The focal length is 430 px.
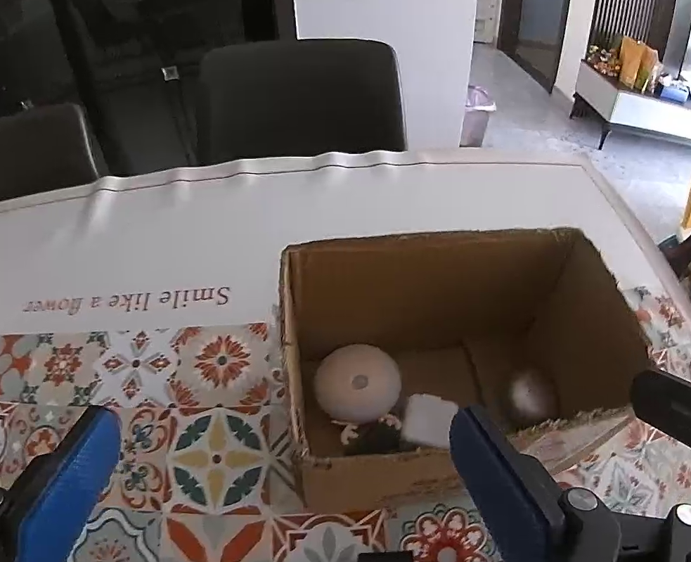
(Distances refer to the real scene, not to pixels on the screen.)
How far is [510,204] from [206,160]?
1.793 feet

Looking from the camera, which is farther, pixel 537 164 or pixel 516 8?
pixel 516 8

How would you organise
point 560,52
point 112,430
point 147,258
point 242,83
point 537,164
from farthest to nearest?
point 560,52 → point 242,83 → point 537,164 → point 147,258 → point 112,430

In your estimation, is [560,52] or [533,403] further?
[560,52]

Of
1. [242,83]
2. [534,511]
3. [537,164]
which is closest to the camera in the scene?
[534,511]

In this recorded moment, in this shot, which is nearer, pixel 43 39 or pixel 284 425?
pixel 284 425

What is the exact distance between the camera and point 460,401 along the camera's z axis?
0.36m

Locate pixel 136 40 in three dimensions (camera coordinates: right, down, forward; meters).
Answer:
(-0.695, -0.852, 1.208)

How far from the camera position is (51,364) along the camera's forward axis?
0.38 meters

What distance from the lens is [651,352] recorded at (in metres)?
0.23

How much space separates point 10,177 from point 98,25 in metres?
0.90

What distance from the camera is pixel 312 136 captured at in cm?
75.8

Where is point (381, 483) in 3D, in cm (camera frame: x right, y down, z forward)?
(2.3, 11.5, 22.9)

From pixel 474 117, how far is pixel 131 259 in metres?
1.74

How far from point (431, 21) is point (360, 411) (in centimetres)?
133.6

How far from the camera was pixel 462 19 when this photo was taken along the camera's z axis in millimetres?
1219

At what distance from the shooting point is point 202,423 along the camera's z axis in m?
0.35

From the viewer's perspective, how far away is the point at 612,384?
0.27m

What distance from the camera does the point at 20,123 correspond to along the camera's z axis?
1.875ft

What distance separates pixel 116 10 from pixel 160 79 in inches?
12.64

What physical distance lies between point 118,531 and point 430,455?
273 millimetres

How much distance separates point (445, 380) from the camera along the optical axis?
1.232ft

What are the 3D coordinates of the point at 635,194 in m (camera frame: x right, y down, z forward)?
(1.522, -0.445, 1.843)
